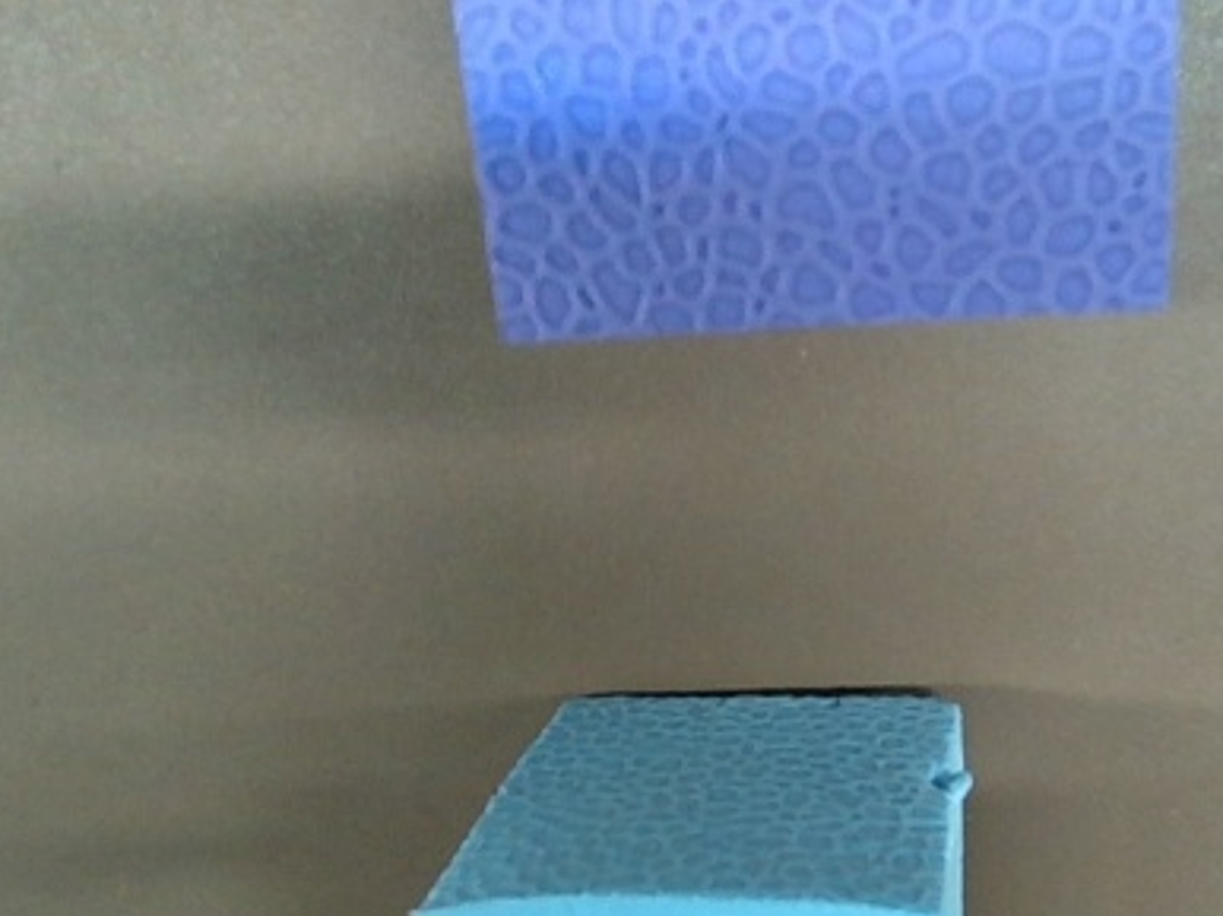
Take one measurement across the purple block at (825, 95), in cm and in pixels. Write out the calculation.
Actual span ≈ 8.4 cm
Edges: (464, 95), (1173, 95)
Span in the image = 1173 - 464 = 709 px
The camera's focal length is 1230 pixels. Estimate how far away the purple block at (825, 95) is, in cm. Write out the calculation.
Depth = focal length × actual span / span in the image = 1230 × 8.4 / 709 = 14.6 cm
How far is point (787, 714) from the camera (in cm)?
17.5
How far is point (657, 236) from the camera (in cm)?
15.1
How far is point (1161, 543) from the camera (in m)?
0.172
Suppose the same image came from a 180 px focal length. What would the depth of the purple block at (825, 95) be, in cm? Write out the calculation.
Depth = focal length × actual span / span in the image = 180 × 8.4 / 709 = 2.1 cm
